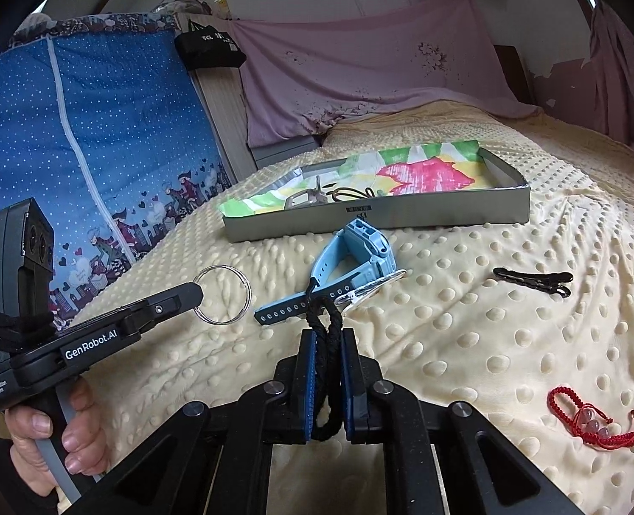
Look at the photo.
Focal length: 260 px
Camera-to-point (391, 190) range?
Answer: Looking through the camera, point (391, 190) is about 34.0 centimeters away.
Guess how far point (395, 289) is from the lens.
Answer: Point (395, 289) sits 17.1 centimeters from the camera.
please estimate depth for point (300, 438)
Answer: The distance between the lens and point (300, 438) is 5.8 centimeters.
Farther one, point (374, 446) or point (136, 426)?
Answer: Given point (374, 446) and point (136, 426), the farther one from the lens is point (136, 426).
